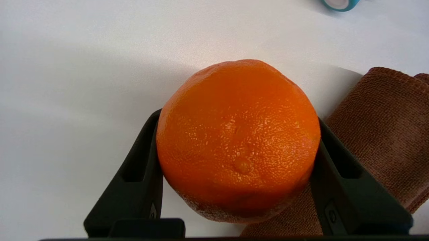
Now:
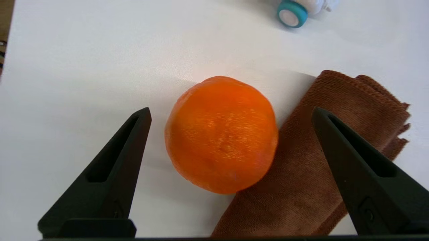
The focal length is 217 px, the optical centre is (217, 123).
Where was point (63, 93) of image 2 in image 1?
[56, 87]
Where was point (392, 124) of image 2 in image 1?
out of view
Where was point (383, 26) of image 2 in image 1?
out of view
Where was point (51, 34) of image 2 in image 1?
[37, 14]
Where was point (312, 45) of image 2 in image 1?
[359, 34]
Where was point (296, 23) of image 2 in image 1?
[344, 6]
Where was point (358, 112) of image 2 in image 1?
[421, 123]
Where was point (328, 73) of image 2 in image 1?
[383, 72]
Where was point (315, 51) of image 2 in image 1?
[362, 41]
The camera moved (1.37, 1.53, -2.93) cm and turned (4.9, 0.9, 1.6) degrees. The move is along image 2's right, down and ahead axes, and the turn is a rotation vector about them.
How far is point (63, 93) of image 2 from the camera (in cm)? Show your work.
Same point in image 1: (56, 87)
Lens distortion: small
Corrected for the turn = (56, 87) rotated by (-4.9, -0.9, -1.6) degrees = (52, 110)
Disparity in y = 110 - 93 = 17 px
Pixels from centre = 110 - 123 = -13 px
Depth = (focal length * move down - pixels from centre * move ahead) / disparity = (217 * 1.53 - (-13) * (-2.93)) / 17 = (332.01 - 38.09) / 17 = 293.92 / 17 = 17.3 cm
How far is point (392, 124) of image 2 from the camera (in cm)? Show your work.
Same point in image 1: out of view, so can't triangulate
Depth ~ 14.8 cm
